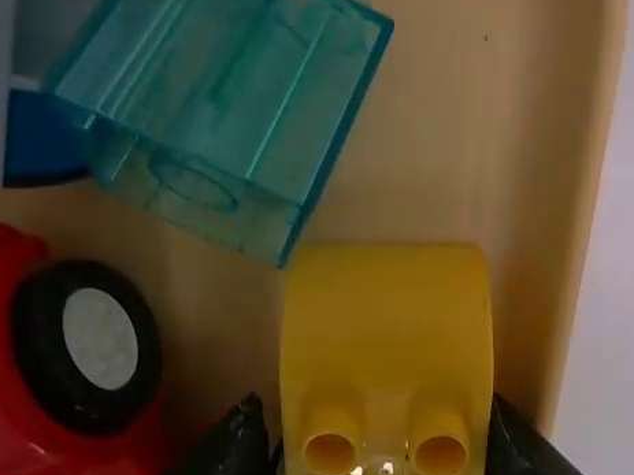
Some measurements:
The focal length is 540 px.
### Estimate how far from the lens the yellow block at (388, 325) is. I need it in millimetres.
78

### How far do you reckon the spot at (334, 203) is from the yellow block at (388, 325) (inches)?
1.0

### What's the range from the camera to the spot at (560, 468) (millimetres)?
64

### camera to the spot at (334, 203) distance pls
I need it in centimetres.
9.3

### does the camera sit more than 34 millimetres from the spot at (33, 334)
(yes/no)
yes

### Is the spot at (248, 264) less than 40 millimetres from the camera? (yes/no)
no

